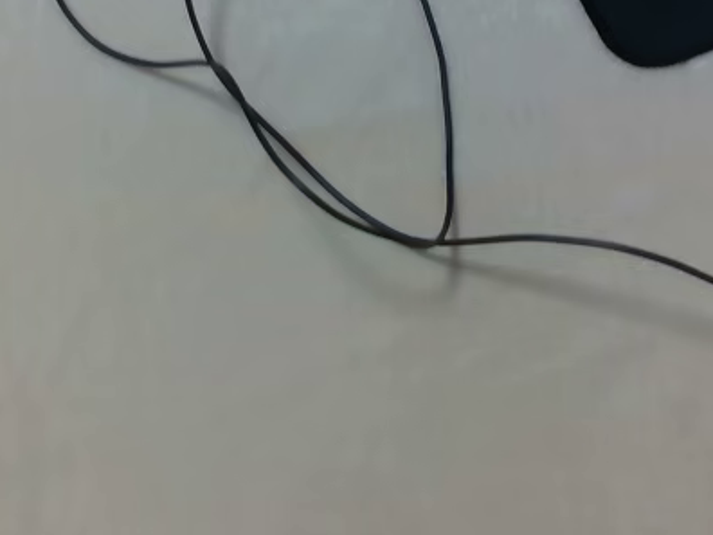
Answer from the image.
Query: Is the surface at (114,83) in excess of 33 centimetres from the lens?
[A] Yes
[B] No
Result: A
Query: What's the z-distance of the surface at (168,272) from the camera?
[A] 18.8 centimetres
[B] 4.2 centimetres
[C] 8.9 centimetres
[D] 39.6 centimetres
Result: D
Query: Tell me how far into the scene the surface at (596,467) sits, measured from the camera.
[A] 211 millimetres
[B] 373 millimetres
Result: B
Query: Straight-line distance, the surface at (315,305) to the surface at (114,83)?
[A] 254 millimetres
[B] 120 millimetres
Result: B
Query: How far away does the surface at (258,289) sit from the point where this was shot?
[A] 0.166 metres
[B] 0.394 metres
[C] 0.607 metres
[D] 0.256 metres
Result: B
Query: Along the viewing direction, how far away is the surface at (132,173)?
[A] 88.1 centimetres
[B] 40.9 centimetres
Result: B
